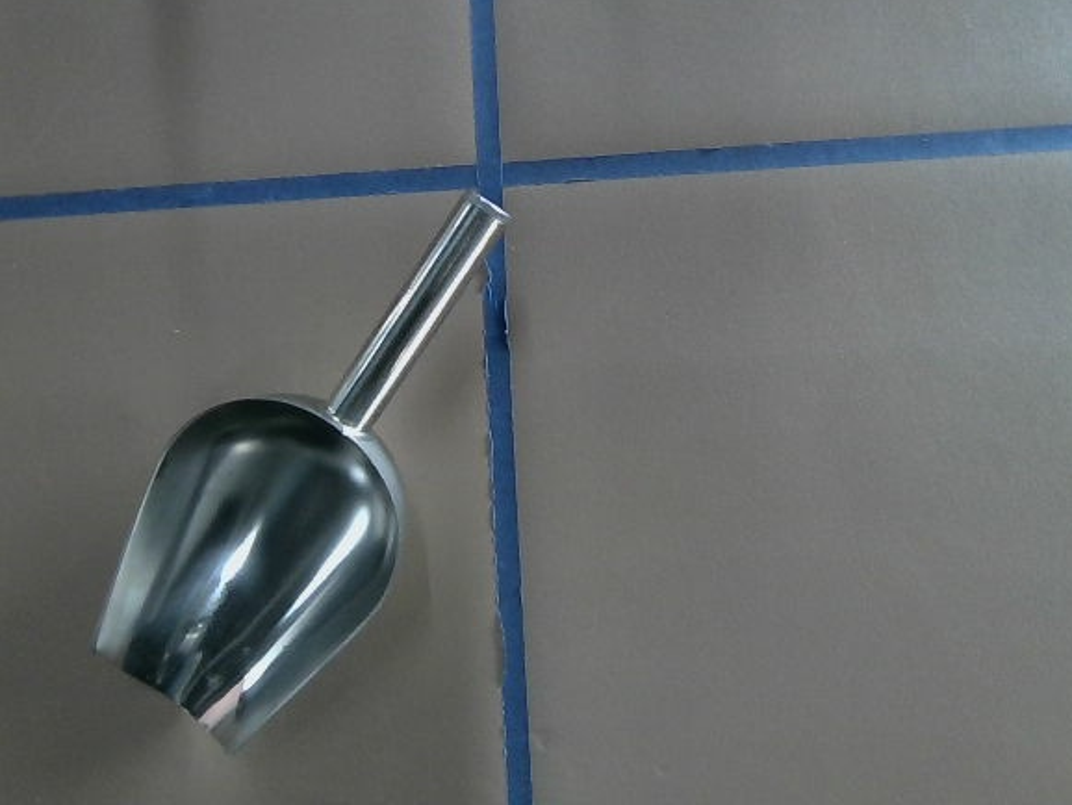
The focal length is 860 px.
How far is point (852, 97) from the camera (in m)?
0.34
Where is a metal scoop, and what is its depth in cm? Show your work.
Pixel: (262, 546)
Opposite edges: (208, 411), (401, 491)
Size in the image = sqrt((401 - 208)^2 + (491 - 411)^2) = 209 px
Physical size: about 7.6 cm
Distance from the camera = focal length * physical size / size in the image = 860 * 7.6 / 209 = 31.3 cm
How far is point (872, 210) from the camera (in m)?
0.34
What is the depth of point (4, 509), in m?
0.36
